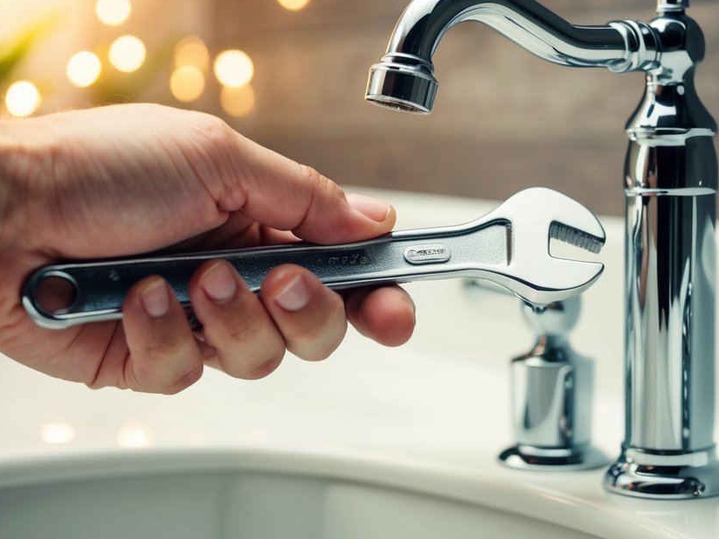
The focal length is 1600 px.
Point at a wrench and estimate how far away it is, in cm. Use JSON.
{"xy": [362, 263], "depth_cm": 65.2}
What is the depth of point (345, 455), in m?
0.735
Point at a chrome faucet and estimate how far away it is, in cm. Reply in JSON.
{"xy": [649, 202], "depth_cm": 65.1}
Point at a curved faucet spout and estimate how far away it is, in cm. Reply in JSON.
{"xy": [505, 19], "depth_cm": 61.7}
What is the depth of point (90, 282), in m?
0.621
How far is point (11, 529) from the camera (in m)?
0.725
